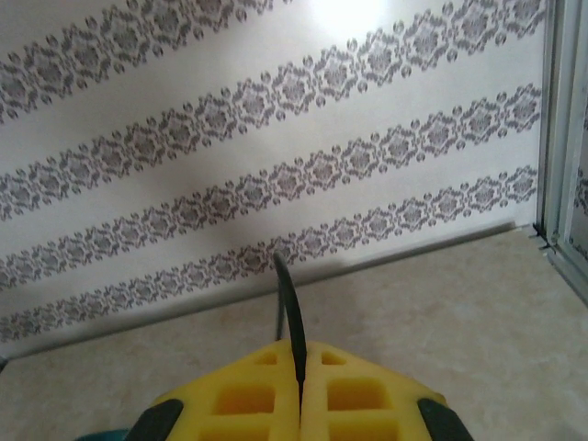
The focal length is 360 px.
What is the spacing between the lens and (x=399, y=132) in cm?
53.0

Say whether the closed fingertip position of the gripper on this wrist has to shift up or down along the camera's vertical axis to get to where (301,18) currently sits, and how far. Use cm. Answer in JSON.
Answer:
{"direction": "up", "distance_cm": 28.8}

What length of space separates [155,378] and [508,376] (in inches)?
21.54

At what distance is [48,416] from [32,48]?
2.016 feet

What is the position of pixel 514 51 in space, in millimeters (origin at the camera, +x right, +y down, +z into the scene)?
(285, -223, 461)

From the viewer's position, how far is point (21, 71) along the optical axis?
475mm

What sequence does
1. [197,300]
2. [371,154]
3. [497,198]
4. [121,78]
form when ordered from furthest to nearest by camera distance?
[197,300]
[497,198]
[371,154]
[121,78]

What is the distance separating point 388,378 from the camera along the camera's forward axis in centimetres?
7.1

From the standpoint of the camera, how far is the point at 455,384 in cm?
45.2

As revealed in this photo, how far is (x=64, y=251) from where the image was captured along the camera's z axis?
66.0cm

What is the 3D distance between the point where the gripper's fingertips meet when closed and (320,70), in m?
0.45

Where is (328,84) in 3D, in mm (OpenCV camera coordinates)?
(46, -190, 488)

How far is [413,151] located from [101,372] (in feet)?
2.28

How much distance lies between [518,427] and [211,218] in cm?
50.8

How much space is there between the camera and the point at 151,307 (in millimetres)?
750

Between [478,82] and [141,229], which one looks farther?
[141,229]

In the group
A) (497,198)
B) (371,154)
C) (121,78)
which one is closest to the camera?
(121,78)

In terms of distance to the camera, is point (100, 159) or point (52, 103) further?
point (100, 159)

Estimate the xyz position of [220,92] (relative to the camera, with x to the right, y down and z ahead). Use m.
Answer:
(-0.101, -0.182, 0.495)

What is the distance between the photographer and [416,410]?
6.0 cm

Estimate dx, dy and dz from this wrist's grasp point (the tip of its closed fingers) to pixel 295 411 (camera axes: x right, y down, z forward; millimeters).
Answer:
(0, -3, -32)

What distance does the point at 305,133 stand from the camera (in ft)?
1.74

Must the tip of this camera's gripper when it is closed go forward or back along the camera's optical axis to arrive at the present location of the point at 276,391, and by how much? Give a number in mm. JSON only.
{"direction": "back", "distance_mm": 26}

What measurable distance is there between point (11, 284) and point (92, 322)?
0.17 meters

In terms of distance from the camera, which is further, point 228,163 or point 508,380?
point 228,163

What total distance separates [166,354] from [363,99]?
1.822 feet

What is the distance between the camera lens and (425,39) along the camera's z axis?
1.487 feet
